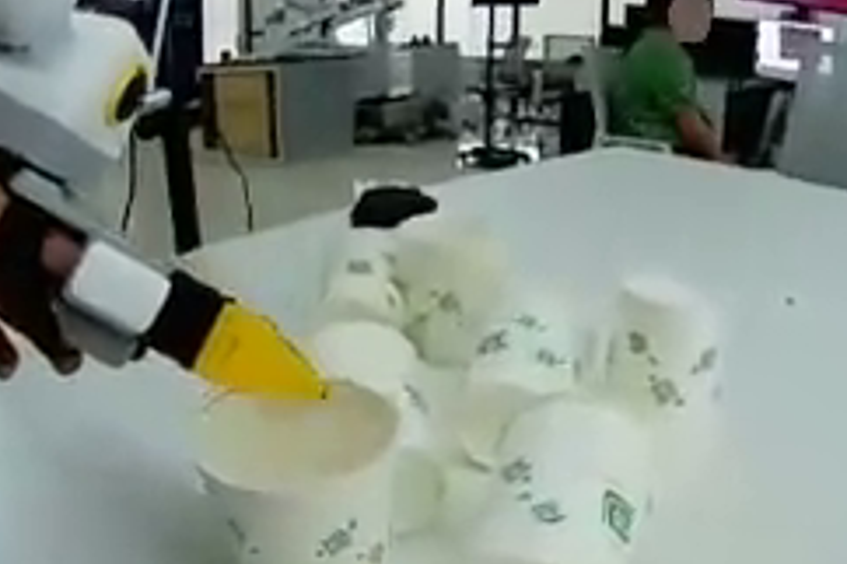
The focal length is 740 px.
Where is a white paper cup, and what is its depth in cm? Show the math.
Location: (554, 534)
Edges: (487, 504), (629, 554)
Span in pixels = √((629 - 487)² + (554 - 504)²) = 151 px
Real span ≈ 5.3 cm
Distance = focal length · real span / span in pixels = 740 · 5.3 / 151 = 26.0 cm
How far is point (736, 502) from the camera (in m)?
0.342
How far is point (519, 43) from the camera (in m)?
4.995
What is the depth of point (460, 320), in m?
0.462
